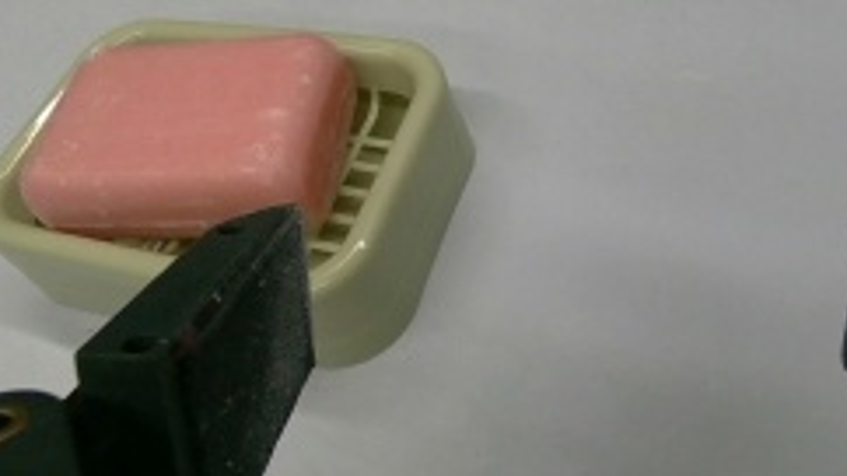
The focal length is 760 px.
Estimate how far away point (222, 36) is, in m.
0.226
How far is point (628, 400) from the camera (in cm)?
17.9
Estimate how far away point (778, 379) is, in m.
0.176
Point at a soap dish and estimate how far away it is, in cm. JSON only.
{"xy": [376, 243], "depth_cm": 17.8}
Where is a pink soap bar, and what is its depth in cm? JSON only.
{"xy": [194, 127], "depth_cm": 18.6}
